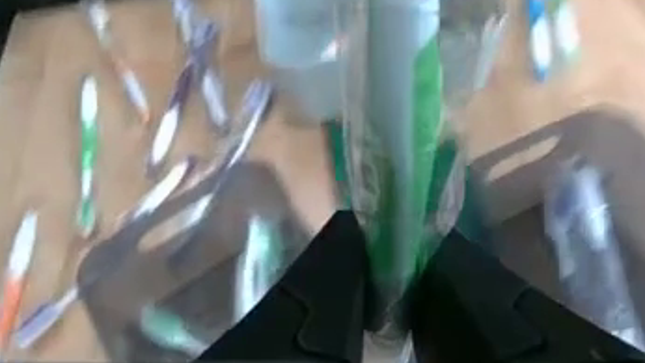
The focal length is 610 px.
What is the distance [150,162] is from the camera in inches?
20.41

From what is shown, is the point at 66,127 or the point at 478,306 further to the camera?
the point at 66,127

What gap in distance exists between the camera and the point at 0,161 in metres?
0.541

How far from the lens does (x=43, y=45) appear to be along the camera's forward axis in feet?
2.056

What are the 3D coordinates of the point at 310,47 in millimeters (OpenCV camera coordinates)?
(-11, -128, 567)

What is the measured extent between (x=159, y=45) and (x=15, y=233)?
0.226 metres

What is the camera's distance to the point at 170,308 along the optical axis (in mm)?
434

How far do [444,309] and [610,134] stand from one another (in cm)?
36.5

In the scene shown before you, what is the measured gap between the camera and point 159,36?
0.613 m

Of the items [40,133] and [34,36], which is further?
[34,36]

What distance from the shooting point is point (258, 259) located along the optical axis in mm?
402

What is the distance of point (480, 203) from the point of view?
1.386 feet

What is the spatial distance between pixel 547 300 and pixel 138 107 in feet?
1.736

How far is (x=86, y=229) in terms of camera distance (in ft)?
1.589

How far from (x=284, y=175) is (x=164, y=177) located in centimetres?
10.1

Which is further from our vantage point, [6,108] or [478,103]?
[6,108]

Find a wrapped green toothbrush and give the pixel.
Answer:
[399,73]

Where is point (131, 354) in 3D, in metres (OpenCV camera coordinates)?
(-0.126, 0.113, 0.411)
